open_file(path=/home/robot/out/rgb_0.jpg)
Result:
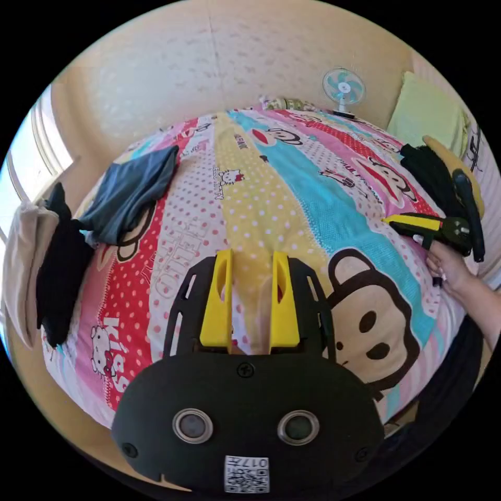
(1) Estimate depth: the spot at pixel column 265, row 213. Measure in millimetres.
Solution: Estimated at 236 mm.
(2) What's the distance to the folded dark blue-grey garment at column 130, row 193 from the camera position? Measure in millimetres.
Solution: Estimated at 289 mm.
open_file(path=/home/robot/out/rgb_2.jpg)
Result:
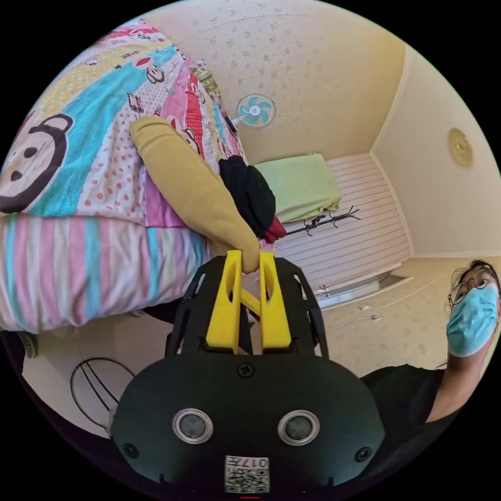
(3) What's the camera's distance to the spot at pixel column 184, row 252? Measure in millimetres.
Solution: Somewhere near 280 mm.
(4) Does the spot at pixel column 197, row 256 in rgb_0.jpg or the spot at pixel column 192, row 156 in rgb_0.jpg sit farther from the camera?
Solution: The spot at pixel column 192, row 156 in rgb_0.jpg is more distant.
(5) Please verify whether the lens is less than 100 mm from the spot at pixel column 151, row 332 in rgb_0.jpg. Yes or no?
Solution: no
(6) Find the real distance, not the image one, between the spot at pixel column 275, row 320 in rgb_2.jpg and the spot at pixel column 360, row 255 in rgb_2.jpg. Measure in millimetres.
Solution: My estimate is 3246 mm.
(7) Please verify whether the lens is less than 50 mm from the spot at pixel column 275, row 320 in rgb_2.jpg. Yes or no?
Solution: no
